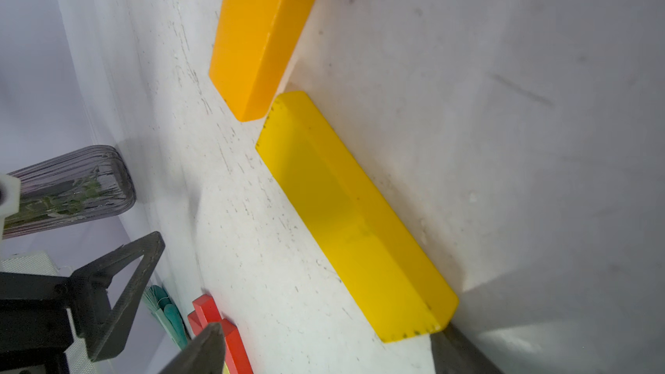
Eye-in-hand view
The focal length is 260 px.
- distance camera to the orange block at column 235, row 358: 26.4 cm
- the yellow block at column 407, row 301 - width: 3.1 cm
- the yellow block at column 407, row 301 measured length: 8.9 cm
